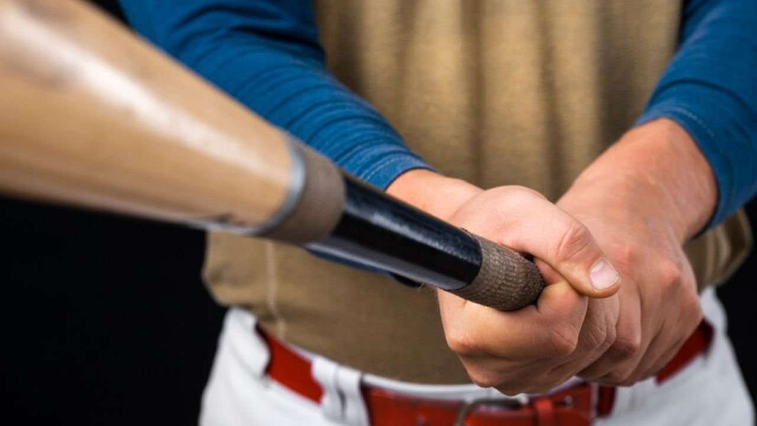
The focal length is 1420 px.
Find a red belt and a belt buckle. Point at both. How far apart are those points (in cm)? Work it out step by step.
Red belt: at (475, 412), depth ≈ 104.9 cm
Belt buckle: at (487, 402), depth ≈ 104.6 cm
Gap across the image ≈ 1.2 cm
Depth gap = 104.9 - 104.6 = 0.3 cm
Total distance = √(gap across the image² + depth gap²) = √(1.2² + 0.3²) = 1.2 cm
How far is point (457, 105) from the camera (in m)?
1.014
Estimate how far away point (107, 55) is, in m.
0.588
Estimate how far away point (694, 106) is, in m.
0.972
